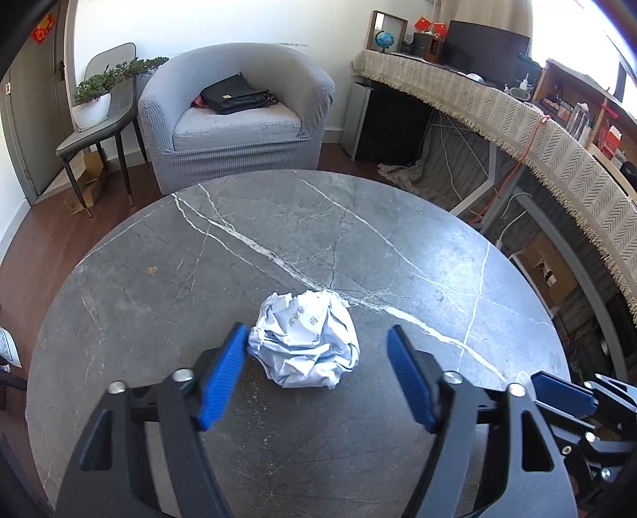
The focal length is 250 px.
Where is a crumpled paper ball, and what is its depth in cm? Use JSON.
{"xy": [304, 339], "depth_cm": 10.6}
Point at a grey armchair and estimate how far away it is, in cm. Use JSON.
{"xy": [238, 116], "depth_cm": 77.5}
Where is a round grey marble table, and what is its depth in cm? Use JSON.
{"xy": [278, 222], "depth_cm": 19.7}
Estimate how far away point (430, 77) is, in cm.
69.4
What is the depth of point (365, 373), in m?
0.129
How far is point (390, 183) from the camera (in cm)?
126.9
